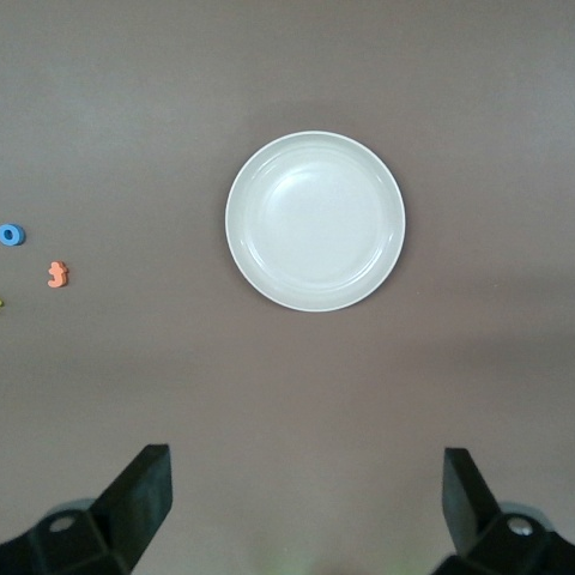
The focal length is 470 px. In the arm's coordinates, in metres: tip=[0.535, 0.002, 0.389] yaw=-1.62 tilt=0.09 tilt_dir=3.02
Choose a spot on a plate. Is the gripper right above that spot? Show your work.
Plate: at (316, 215)
Going straight down, the gripper lands at: (331, 273)
Gap right in the picture ≈ -0.016 m
Gap up in the picture ≈ 0.068 m
Picture right, in the arm's axes = (cos(yaw), sin(yaw)) = (cos(-1.62), sin(-1.62)) = (-0.049, -0.999)
Picture up, in the arm's axes = (-sin(yaw), cos(yaw)) = (0.999, -0.049)
Move = gap right × picture right + gap up × picture up = -0.016 × (-0.049, -0.999) + 0.068 × (0.999, -0.049) = (0.069, 0.013) m
New position = tip + move = (0.535, 0.002) + (0.069, 0.013) = (0.604, 0.015) m
Length of the move = √(0.069² + 0.013²) = 0.070 m
Lined up (within 0.02 m)? 0.070 ≥ 0.02, so no
